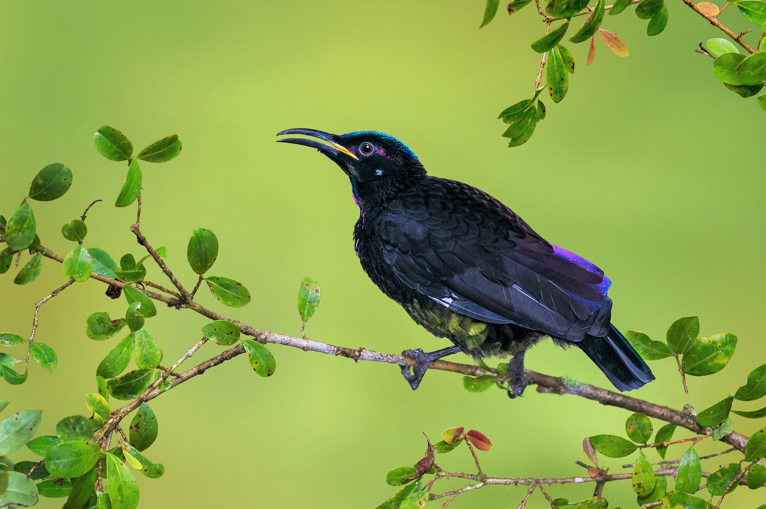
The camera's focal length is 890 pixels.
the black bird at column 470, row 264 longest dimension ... 0.23 meters.
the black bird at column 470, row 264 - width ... 0.10 meters.
